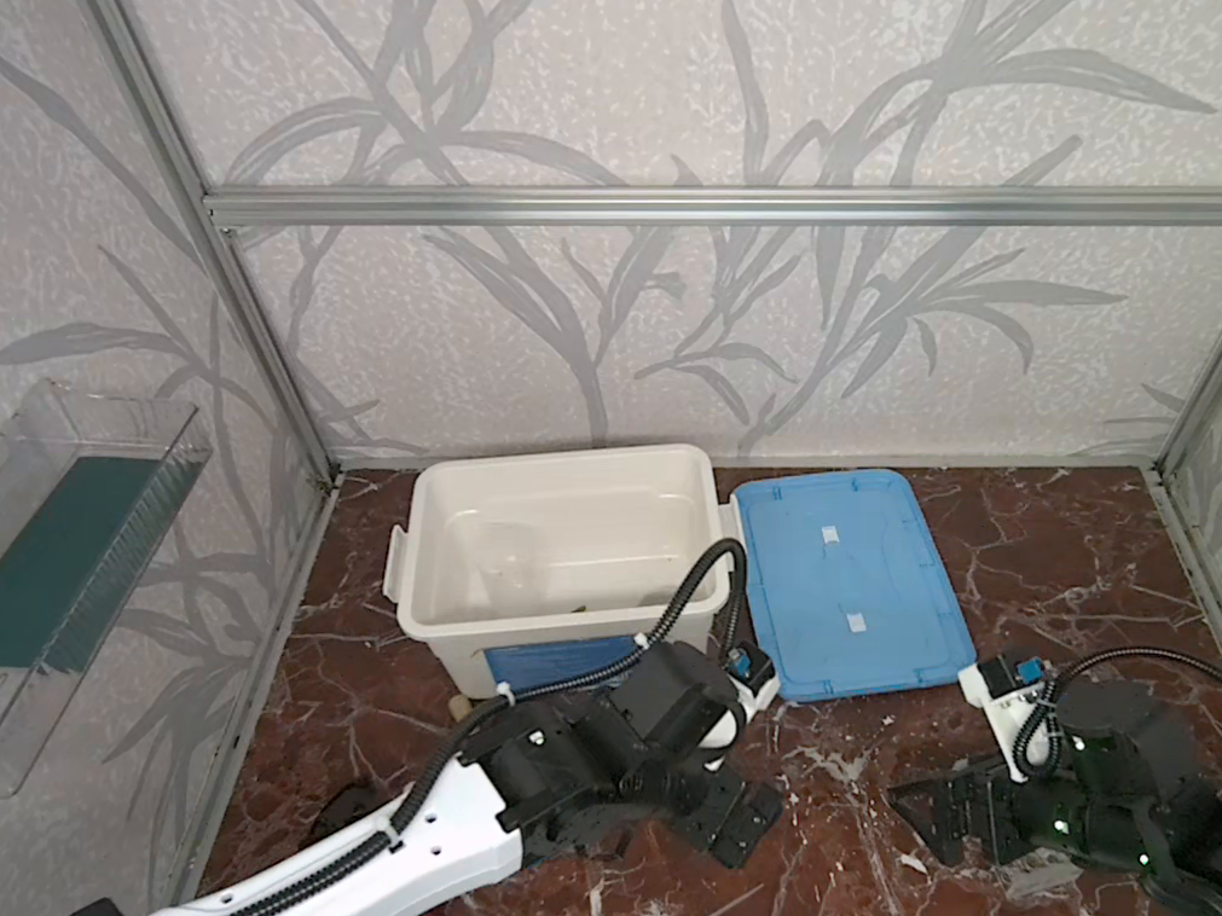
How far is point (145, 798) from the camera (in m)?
0.899
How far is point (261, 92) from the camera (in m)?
0.887
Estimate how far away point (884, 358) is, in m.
1.164
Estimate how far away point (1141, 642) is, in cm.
105.6
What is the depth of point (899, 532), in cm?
115.1
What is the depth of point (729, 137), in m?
0.937
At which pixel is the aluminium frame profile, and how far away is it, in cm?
(236, 207), 95.7 cm
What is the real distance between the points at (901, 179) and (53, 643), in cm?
88.4
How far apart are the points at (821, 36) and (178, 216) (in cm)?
69.2
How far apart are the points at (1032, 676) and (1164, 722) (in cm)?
11.7
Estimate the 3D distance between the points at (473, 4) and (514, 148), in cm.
13.8
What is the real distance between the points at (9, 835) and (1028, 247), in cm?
115.5
